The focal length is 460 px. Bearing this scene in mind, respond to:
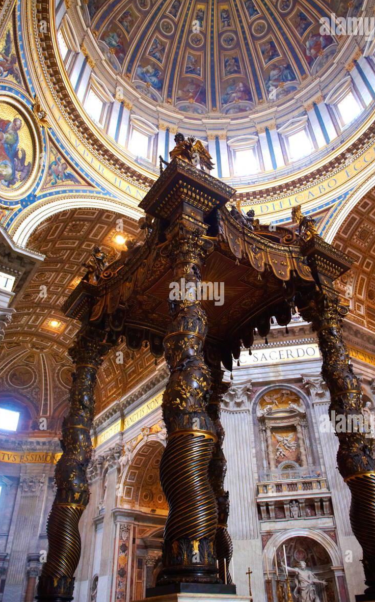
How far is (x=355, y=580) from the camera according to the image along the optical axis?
34.1 ft

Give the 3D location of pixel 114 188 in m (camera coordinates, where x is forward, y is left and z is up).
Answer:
(15.66, 2.45, 3.80)

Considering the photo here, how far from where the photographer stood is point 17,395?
23.7 metres

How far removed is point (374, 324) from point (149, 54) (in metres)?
15.1

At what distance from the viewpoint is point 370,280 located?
1648 centimetres

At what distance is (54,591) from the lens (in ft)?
16.9

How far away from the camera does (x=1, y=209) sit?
38.3 ft

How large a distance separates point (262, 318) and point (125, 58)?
1680cm

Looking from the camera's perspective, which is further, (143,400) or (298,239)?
(143,400)

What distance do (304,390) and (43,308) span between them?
35.6 ft

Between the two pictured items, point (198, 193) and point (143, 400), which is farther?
point (143, 400)

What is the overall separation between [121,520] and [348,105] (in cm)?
1764

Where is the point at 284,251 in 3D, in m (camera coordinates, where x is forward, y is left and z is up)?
(6.75, -1.43, 0.72)

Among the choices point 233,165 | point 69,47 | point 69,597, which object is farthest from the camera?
point 233,165

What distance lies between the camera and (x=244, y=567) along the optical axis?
11.0m

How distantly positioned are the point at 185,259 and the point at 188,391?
1523 mm

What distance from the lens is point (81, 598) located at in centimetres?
1721

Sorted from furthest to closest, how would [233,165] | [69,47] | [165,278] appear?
[233,165] > [69,47] > [165,278]

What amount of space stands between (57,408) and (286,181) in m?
16.0

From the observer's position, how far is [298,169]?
58.2 ft

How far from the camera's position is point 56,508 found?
5.72 metres

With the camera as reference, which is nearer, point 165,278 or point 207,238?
point 207,238

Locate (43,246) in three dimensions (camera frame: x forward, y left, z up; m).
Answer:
(14.79, 4.58, 1.72)
